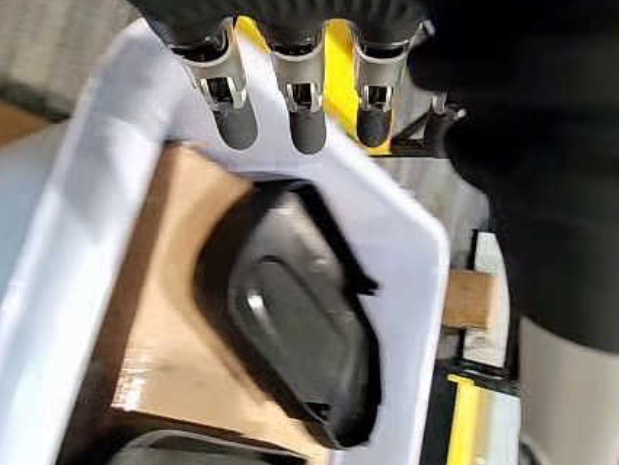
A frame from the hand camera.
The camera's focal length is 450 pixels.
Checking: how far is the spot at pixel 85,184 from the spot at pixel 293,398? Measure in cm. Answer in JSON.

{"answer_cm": 23.3}

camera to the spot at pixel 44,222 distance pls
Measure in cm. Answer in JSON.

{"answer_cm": 16.1}

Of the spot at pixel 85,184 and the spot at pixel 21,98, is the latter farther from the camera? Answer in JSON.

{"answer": true}

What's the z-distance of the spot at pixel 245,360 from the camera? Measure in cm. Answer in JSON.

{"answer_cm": 31.8}

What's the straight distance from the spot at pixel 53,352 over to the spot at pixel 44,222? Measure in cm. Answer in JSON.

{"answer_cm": 4.4}

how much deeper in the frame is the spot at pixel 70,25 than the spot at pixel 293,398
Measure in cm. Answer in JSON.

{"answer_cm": 22.9}

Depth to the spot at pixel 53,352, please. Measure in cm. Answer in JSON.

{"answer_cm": 15.6}

